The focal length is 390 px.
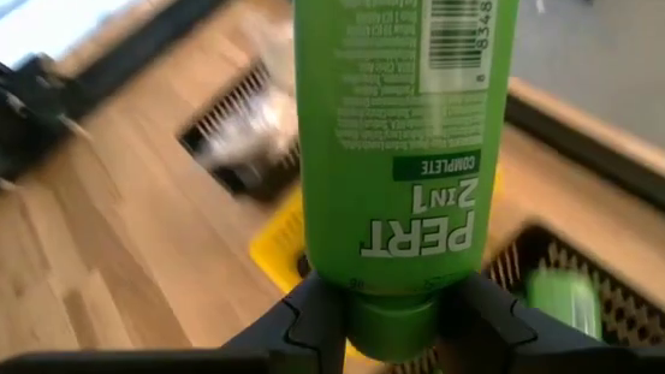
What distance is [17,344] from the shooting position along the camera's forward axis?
380 mm

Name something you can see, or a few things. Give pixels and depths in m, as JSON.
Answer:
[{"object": "green bottle", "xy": [405, 137], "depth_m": 0.069}]

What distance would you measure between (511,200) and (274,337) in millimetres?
276

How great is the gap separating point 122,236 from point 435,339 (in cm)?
39.8

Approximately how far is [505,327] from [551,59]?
155.5 cm

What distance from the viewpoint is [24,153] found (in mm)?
501

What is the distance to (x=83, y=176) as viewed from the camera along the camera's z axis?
47.1 cm

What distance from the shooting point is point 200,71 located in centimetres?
49.7

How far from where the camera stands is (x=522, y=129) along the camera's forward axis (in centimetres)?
31.7

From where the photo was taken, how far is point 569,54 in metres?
1.327

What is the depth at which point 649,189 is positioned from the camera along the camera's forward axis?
258mm

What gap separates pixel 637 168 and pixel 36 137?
632 millimetres

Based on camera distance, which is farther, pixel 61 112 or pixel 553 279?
pixel 61 112

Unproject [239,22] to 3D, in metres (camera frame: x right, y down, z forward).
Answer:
(-0.120, -0.215, 0.520)

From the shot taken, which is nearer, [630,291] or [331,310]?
[331,310]

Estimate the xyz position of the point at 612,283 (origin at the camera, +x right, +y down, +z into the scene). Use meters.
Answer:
(0.158, 0.054, 0.207)

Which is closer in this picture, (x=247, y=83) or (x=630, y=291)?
(x=630, y=291)

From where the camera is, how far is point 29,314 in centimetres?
39.4
